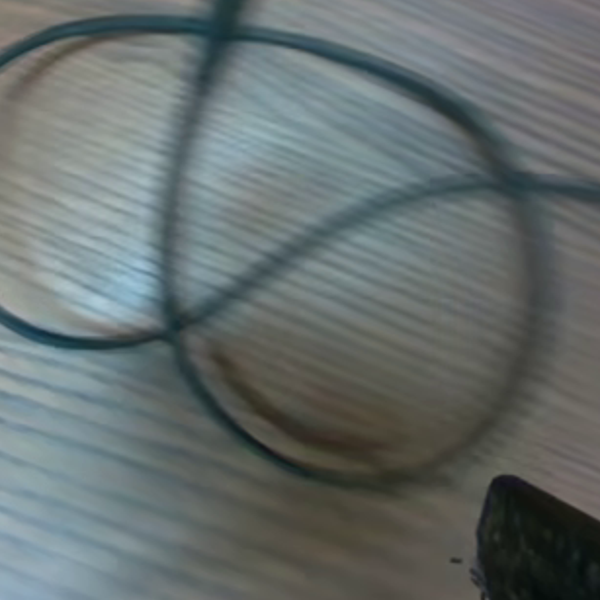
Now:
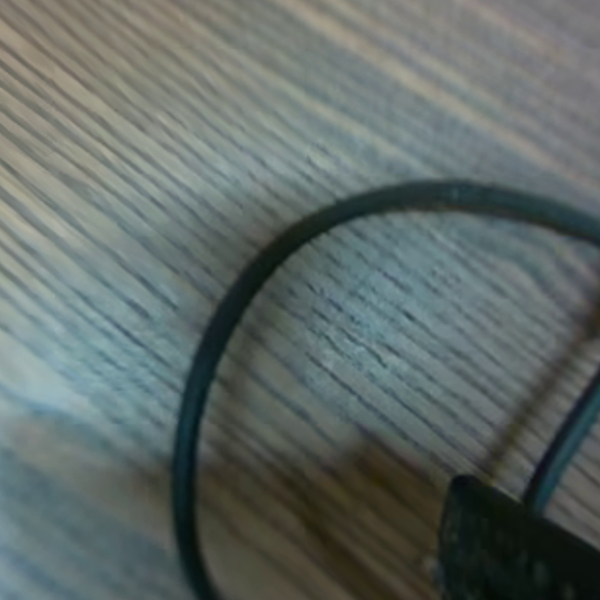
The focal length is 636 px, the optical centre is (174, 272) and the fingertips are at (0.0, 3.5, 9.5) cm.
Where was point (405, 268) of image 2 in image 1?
[85, 88]
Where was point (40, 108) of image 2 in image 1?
out of view
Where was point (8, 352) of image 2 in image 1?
out of view
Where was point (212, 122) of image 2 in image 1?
out of view
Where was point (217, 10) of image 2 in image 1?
out of view
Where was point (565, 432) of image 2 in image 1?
[184, 153]
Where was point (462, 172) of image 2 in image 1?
[97, 13]
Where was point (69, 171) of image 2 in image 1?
out of view
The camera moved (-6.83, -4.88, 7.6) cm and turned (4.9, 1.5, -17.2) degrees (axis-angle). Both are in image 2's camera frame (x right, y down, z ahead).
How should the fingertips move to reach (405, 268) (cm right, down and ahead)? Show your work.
Match in image 1: (85, 88)
Lens distortion: small
With the camera's turn undone = (85, 88) rotated by (-4.9, -1.5, 17.2) degrees = (120, 124)
Disparity in x = 120 − 405 = -285 px
Pixels from centre = 120 − 174 = -54 px
Depth = (focal length × move right − pixels from centre × move ahead) ÷ disparity = (636 × (-6.83) − (-54) × 7.6) ÷ (-285) = (-4343.88 − (-410.4)) ÷ (-285) = -3933.48 ÷ (-285) = 13.8 cm
Right of the camera = (x − centre x) × depth ÷ focal length = (405 − 174) × 13.8 ÷ 636 = 5.0 cm
Down from the camera = (y − centre y) × depth ÷ focal length = (268 − 272) × 13.8 ÷ 636 = -0.1 cm
Offset = (right, down, depth) − fingertips = (5.0, -0.1, 13.8) − (0.0, 3.5, 9.5) = (5.0, -3.6, 4.3) cm
If I closed now, would that point be between the fingertips? no
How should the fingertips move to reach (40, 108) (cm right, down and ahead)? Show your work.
Match in image 1: out of view, so can't triangulate
Depth by eye ≈ 14.8 cm
Right of the camera = (x − centre x) × depth ÷ focal length = (40 − 174) × 14.8 ÷ 636 = -3.1 cm
Down from the camera = (y − centre y) × depth ÷ focal length = (108 − 272) × 14.8 ÷ 636 = -3.8 cm
Offset = (right, down, depth) − fingertips = (-3.1, -3.8, 14.8) − (0.0, 3.5, 9.5) = (-3.1, -7.3, 5.3) cm
If I closed now, would that point be between the fingertips? no
